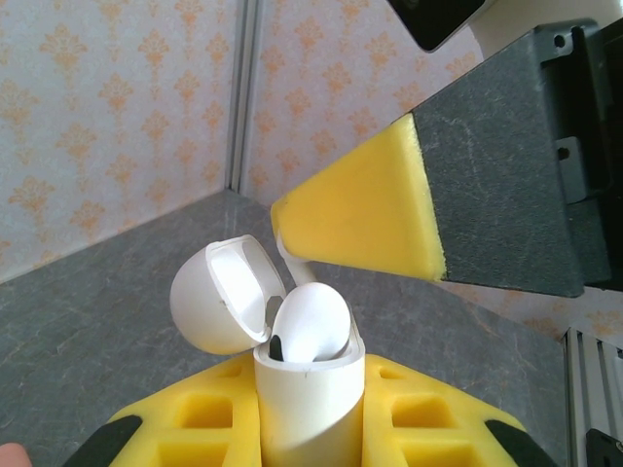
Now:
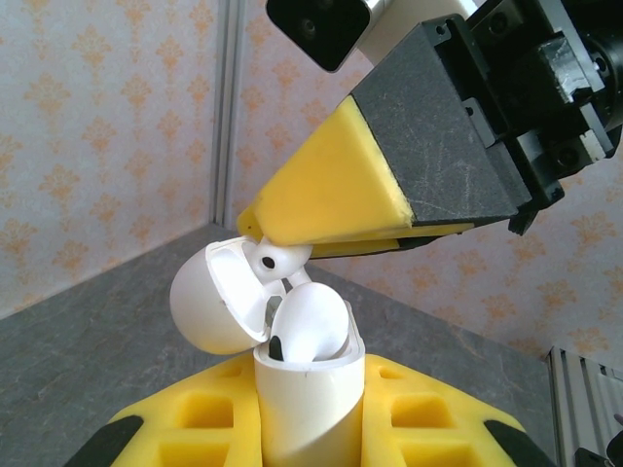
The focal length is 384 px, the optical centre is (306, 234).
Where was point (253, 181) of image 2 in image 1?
[270, 147]
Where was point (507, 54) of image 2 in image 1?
moved
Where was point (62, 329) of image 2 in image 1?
[80, 287]
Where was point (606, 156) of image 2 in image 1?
moved
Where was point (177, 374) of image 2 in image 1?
hidden
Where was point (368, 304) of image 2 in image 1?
[383, 276]
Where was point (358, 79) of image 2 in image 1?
[385, 41]
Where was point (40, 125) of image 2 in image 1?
[56, 80]
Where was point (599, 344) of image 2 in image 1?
[618, 328]
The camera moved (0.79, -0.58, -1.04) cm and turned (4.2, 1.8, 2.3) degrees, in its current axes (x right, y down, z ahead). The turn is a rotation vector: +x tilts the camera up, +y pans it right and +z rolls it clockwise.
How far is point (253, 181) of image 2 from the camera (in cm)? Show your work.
Match in image 1: (270, 147)
Lens distortion: small
With the camera's turn undone = (270, 147) rotated by (-4.2, -1.8, -2.3) degrees = (255, 178)
Parallax in y = 178 - 181 = -3 px, too small to triangulate
Depth by eye ≈ 84.1 cm
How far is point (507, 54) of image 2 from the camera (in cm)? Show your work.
Match in image 1: it moved, so can't triangulate
Depth by eye ≈ 11.9 cm
